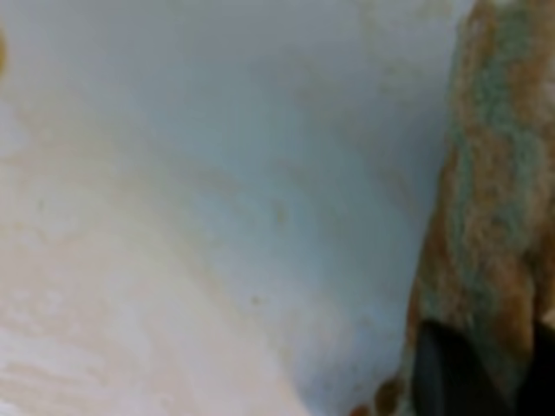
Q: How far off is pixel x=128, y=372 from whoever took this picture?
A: 15.6 centimetres.
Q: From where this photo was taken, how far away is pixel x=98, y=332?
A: 15.6 centimetres.
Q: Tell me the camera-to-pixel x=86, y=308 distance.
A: 15.5 centimetres.
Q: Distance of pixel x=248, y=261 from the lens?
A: 15.0 centimetres.
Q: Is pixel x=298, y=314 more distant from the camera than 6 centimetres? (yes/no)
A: Yes.
